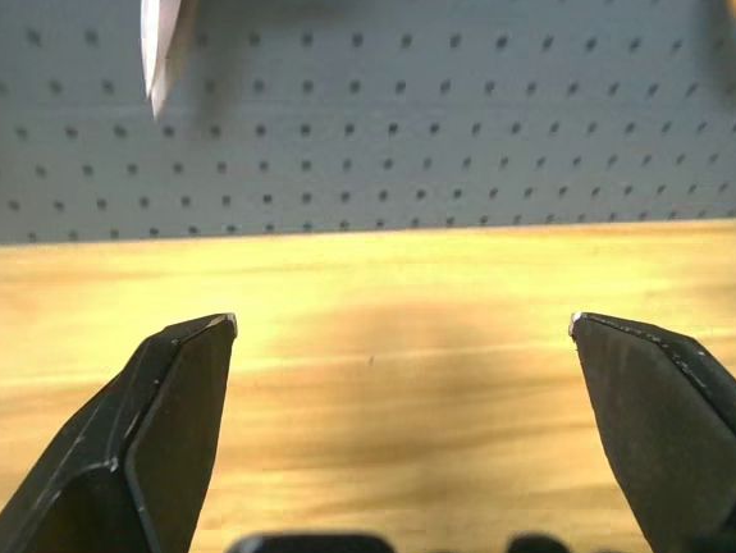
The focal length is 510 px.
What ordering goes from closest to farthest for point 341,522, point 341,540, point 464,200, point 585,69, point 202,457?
1. point 341,540
2. point 202,457
3. point 341,522
4. point 585,69
5. point 464,200

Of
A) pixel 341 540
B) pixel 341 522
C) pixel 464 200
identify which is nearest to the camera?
pixel 341 540

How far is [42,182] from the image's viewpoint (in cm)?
26.8

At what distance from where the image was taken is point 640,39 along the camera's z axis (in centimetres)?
25.3

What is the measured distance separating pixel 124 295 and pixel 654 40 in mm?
311

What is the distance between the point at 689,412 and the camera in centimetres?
7.1

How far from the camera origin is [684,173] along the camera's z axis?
12.69 inches

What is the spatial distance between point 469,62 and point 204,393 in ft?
0.72

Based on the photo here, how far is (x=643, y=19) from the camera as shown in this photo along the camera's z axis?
246 millimetres

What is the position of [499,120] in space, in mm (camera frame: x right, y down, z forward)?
(72, -85, 277)

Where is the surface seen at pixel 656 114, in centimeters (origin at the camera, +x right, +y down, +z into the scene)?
(16.5, -9.3, 28.8)

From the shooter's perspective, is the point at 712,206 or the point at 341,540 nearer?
the point at 341,540

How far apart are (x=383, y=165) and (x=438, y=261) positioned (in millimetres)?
69

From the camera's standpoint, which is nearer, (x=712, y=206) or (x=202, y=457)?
(x=202, y=457)

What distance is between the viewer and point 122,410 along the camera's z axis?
6.6 cm

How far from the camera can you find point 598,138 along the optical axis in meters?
0.29

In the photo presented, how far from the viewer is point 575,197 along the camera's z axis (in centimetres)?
32.6

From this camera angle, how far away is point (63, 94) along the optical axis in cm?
23.3

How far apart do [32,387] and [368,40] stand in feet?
0.76

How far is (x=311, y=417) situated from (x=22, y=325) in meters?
0.17

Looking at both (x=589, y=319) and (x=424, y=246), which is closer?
(x=589, y=319)

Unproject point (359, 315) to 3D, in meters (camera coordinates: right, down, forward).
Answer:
(-0.005, 0.022, 0.282)

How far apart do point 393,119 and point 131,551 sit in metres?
0.24
